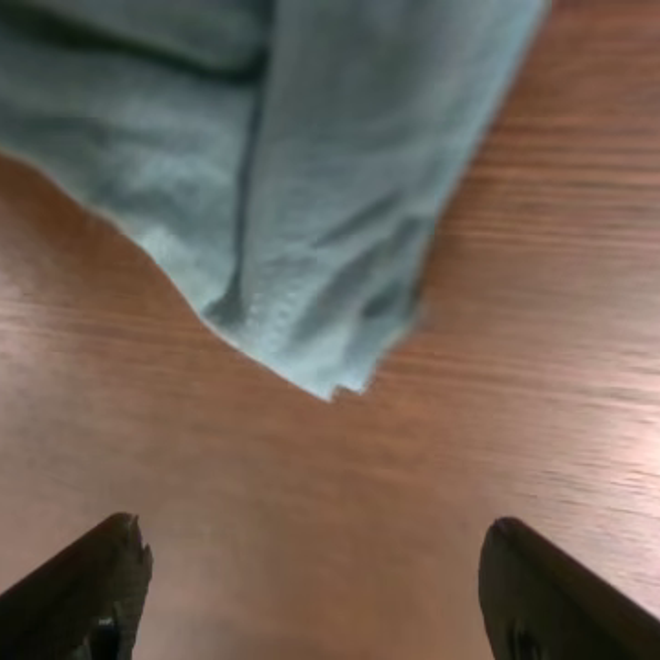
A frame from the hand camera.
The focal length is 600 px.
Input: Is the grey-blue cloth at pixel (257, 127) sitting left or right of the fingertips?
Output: left
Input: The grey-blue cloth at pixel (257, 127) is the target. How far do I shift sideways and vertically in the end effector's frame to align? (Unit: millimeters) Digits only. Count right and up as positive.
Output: (-11, 59)
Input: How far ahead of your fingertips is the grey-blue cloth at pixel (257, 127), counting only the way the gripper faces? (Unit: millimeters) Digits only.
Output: 49
